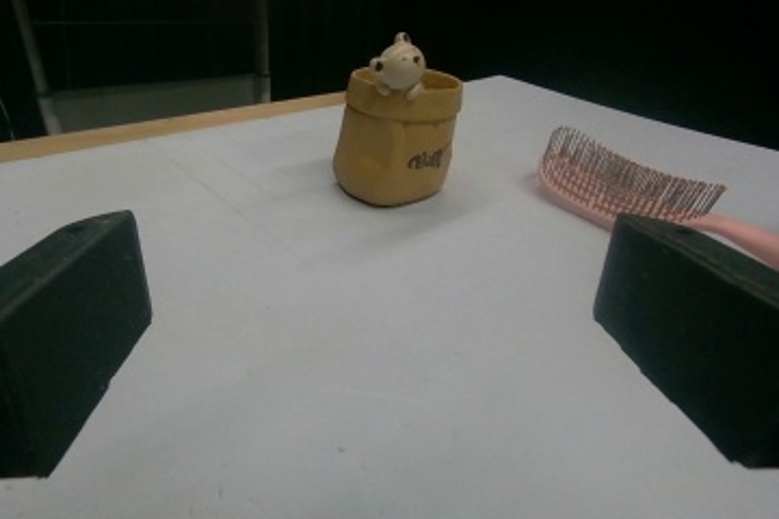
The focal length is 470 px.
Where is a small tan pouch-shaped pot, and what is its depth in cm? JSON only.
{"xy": [394, 135], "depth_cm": 29.4}
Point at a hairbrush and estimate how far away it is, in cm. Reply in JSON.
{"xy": [637, 184], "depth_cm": 32.5}
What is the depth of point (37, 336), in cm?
6.1
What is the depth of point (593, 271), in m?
0.277
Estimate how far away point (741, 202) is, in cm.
38.2
